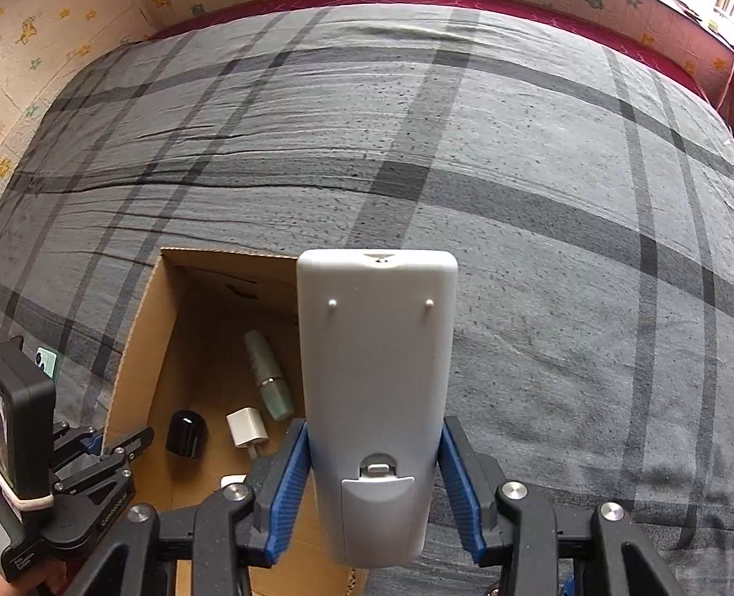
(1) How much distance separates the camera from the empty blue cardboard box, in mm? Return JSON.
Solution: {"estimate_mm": null}
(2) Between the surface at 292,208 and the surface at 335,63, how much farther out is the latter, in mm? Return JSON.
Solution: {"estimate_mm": 107}
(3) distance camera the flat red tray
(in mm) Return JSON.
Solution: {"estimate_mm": null}
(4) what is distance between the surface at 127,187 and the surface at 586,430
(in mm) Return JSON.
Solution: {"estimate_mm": 712}
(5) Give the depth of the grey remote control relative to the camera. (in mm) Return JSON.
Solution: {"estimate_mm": 94}
